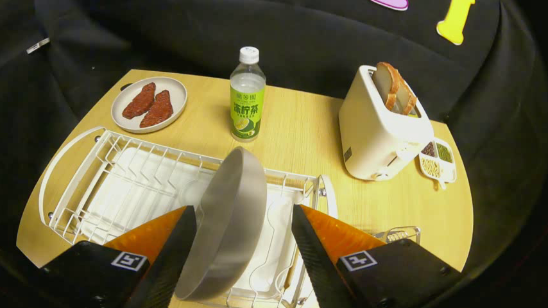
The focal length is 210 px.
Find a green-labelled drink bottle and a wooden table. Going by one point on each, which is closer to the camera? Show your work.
Green-labelled drink bottle: pixel (247, 95), depth ≈ 32.2 cm
Wooden table: pixel (307, 131), depth ≈ 44.7 cm
Depths: 32.2 < 44.7
Closer: green-labelled drink bottle
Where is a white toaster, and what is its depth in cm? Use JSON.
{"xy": [383, 133], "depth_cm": 27.0}
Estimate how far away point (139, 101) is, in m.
0.471
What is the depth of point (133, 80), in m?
0.571
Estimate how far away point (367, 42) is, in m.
0.466
